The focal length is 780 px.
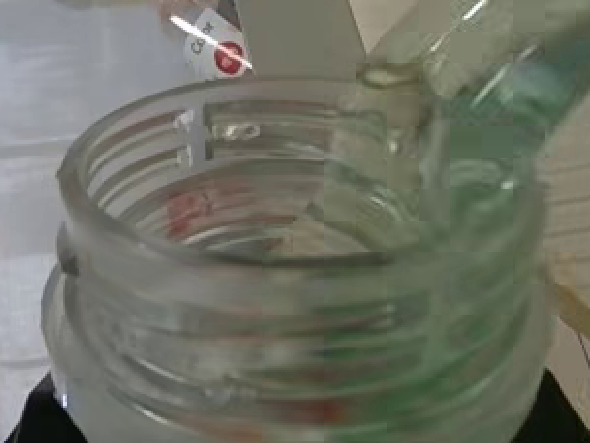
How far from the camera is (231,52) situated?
0.350 metres

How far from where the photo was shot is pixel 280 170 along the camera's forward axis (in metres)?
0.080

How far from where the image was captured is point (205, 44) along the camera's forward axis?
1.164 ft

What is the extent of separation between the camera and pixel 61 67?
2.691 ft

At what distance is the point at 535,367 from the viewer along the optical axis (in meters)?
0.068

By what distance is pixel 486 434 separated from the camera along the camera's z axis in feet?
0.207

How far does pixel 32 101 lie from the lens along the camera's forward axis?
80.1 cm
